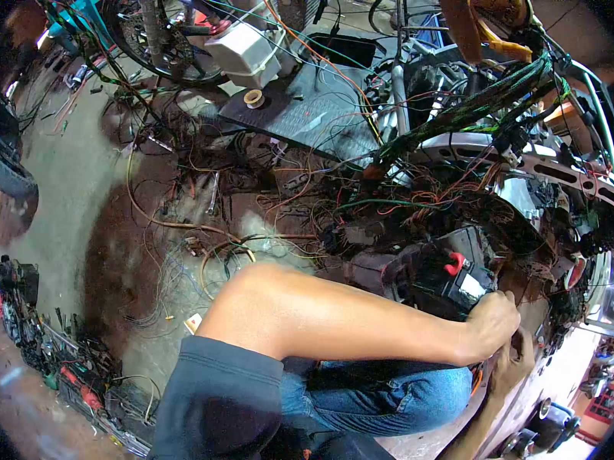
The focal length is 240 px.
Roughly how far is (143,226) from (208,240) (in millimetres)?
228

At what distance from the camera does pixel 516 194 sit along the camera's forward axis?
0.32 metres

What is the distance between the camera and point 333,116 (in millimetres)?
398

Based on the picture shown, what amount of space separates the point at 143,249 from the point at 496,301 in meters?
0.83

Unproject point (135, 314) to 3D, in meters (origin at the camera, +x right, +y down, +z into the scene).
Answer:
(-0.547, 0.269, 0.570)

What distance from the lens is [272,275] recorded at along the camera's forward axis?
19.7 cm

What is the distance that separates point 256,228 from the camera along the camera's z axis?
637 mm

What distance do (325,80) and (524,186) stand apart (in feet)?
1.59

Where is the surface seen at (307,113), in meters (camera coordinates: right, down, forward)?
(0.001, -0.222, 0.410)

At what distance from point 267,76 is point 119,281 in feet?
2.42

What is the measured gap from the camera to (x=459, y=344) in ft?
0.68

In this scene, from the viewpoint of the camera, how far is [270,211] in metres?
0.64

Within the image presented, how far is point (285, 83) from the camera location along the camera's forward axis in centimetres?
43.2

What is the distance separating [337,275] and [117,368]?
872mm

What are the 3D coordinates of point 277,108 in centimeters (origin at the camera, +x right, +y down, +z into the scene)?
(-5.9, -24.0, 42.1)

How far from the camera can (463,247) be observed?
40.1 cm

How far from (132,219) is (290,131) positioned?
0.57m

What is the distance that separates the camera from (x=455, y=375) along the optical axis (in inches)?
8.22
